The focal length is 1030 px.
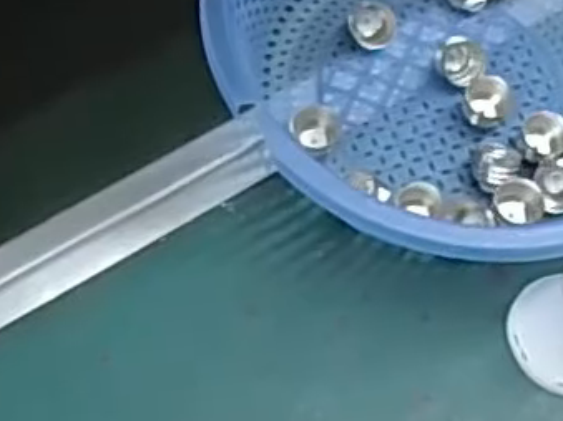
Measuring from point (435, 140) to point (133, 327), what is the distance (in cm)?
20.4

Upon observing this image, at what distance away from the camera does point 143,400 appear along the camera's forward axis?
1.741 ft

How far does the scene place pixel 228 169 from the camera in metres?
0.595

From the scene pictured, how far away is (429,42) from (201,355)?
23.8 centimetres

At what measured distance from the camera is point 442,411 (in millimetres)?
528

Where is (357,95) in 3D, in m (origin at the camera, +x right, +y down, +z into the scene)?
(0.046, -0.069, 0.614)

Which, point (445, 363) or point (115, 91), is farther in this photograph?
point (115, 91)

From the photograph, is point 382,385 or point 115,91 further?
point 115,91

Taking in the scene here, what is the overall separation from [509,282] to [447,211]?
1.98 inches

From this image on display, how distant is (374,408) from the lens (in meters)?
0.531

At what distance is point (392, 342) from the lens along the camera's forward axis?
1.792ft

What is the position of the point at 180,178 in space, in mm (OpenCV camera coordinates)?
(-59, -19, 592)

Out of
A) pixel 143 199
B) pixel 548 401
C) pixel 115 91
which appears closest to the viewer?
pixel 548 401

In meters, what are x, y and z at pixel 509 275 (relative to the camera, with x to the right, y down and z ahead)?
(0.123, 0.035, 0.565)

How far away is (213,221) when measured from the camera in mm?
581

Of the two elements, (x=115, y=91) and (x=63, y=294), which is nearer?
(x=63, y=294)

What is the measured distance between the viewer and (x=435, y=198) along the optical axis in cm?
56.1

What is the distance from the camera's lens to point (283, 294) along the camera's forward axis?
559mm

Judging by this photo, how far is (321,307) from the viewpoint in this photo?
1.824 feet

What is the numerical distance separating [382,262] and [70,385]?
0.588 feet

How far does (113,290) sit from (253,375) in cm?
8.8

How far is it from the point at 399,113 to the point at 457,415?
180mm

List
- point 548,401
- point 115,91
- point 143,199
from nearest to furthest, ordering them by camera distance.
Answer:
point 548,401 < point 143,199 < point 115,91
